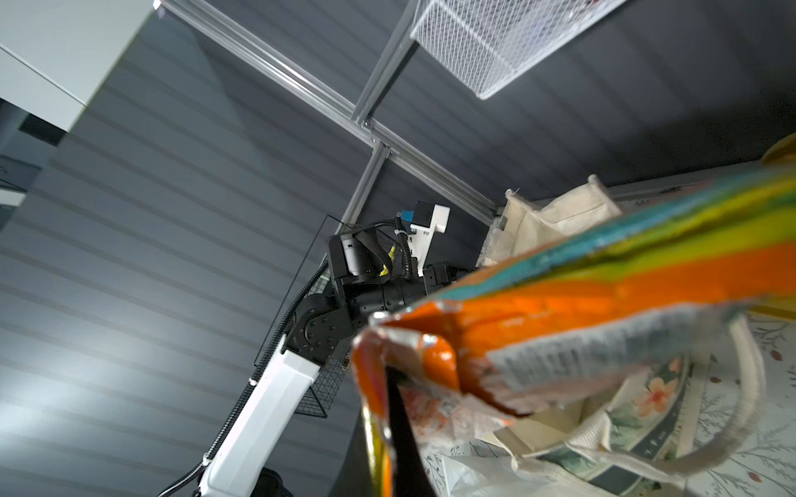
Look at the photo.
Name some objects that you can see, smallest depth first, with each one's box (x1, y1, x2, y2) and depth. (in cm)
- white wire basket: [411, 0, 625, 99], 26.7 cm
- beige fabric bag: [477, 175, 621, 267], 37.0 cm

